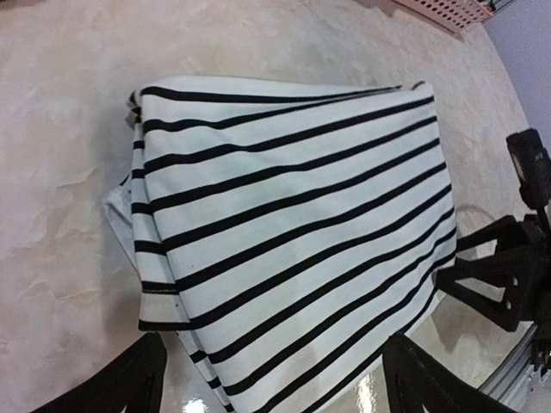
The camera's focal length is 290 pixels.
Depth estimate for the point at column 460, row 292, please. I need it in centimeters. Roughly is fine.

18 cm

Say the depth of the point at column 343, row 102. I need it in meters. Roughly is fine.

0.19 m

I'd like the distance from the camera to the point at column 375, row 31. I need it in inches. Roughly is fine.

11 in

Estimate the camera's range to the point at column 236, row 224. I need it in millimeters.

144 mm

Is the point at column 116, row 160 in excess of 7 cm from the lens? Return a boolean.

true

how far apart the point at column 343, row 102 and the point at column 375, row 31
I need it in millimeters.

171 mm

